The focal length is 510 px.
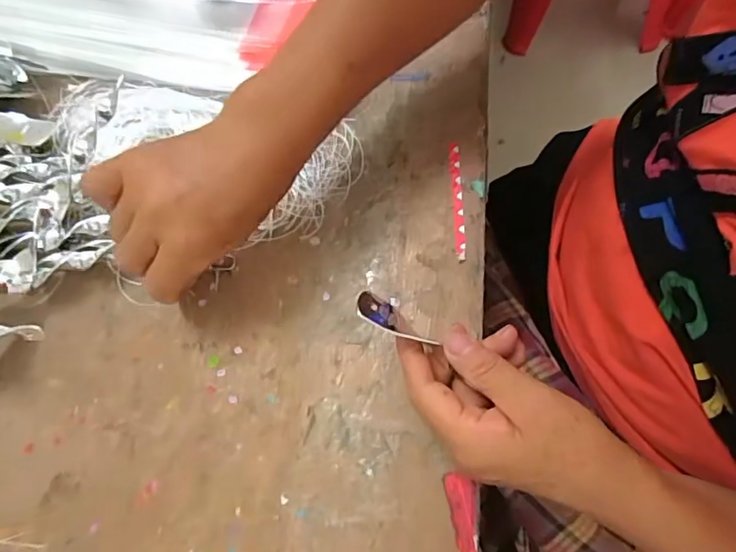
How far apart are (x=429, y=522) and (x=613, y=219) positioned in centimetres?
23.2

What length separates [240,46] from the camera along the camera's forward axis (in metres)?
0.40

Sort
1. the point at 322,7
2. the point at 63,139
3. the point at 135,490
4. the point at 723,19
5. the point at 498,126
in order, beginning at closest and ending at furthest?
1. the point at 723,19
2. the point at 322,7
3. the point at 135,490
4. the point at 63,139
5. the point at 498,126

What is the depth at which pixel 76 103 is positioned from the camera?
415mm

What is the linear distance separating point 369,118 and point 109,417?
0.27 m

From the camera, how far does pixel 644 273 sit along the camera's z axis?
32.7 cm

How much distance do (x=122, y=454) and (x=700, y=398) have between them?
36.0 centimetres

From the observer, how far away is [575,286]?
1.194 feet

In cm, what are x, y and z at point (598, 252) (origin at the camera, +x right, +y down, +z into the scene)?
(16.4, -1.6, 35.0)

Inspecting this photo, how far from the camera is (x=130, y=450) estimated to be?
1.074 feet

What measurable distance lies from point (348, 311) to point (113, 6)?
0.32 meters

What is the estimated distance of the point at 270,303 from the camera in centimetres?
34.6

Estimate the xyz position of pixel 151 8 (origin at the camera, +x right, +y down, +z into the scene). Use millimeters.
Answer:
(-176, -218, 425)

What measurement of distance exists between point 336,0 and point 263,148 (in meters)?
0.09

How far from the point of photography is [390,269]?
0.34 meters

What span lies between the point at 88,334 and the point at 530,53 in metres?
1.33

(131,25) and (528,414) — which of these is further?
(131,25)

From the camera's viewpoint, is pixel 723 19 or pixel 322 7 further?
pixel 322 7

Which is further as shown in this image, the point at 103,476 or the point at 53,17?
the point at 53,17

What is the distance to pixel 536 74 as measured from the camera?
54.33 inches

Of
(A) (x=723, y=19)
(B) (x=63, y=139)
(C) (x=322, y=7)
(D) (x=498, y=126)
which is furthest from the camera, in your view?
(D) (x=498, y=126)

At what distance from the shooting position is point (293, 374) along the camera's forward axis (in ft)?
1.08

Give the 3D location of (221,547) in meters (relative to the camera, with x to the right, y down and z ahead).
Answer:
(-0.085, 0.159, 0.303)
